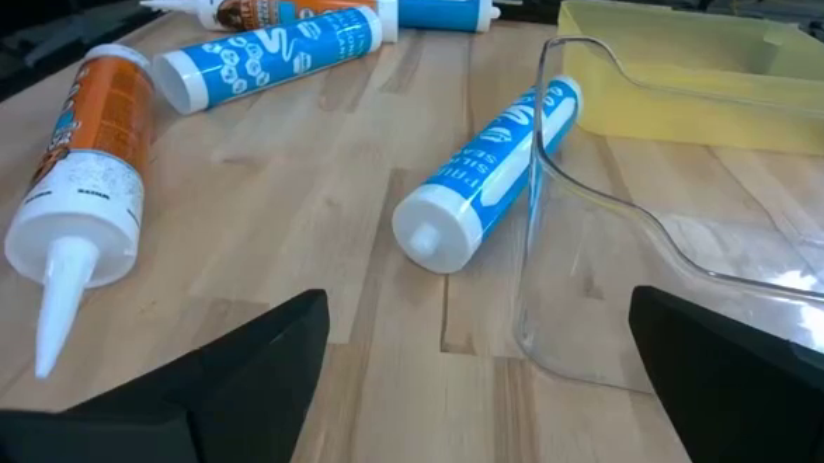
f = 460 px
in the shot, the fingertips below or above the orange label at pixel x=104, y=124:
below
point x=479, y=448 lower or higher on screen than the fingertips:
lower
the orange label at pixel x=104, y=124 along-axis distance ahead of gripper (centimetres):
17.5
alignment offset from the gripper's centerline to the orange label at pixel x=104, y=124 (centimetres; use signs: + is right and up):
-21.2, 2.3
